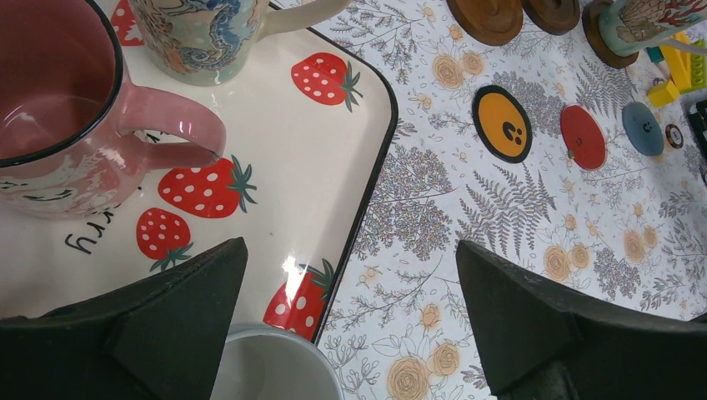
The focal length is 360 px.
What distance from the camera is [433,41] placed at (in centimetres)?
38.0

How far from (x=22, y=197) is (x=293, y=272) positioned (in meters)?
0.161

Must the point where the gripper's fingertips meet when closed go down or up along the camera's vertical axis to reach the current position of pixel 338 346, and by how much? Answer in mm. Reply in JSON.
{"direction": "down", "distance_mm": 90}

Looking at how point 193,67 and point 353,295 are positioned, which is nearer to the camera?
point 193,67

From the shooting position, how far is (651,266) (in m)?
0.454

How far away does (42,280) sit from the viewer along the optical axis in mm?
208

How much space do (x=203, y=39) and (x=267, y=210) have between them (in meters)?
0.121

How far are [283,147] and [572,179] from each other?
0.347 meters

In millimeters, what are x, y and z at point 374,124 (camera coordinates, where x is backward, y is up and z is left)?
(-321, 71, -17)

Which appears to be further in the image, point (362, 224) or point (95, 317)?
point (362, 224)

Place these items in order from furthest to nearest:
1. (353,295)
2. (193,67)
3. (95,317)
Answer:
(353,295)
(193,67)
(95,317)

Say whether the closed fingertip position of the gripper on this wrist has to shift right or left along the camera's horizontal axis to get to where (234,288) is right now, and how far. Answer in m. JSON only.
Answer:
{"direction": "left", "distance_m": 0.044}

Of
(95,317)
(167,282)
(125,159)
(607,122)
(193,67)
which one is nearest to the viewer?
(95,317)

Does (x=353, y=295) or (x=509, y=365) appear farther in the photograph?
(x=353, y=295)

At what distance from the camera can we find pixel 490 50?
16.30 inches

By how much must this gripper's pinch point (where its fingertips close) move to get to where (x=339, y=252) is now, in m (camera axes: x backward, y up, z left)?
(-0.134, -0.019, 0.010)

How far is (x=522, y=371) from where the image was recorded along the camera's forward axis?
0.092m

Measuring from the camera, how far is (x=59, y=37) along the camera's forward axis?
161mm

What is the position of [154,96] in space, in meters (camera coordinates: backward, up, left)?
(-0.151, 0.046, 0.085)

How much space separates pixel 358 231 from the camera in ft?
0.934

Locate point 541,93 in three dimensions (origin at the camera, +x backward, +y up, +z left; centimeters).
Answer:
(-43.5, 13.5, -22.8)

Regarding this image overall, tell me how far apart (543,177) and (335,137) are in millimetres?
253

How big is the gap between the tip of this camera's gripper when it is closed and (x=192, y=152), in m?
0.114

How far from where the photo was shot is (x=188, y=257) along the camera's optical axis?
24.2cm

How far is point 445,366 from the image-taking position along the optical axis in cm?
30.7

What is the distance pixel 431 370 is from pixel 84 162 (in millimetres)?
282

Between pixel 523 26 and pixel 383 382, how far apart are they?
1.460ft
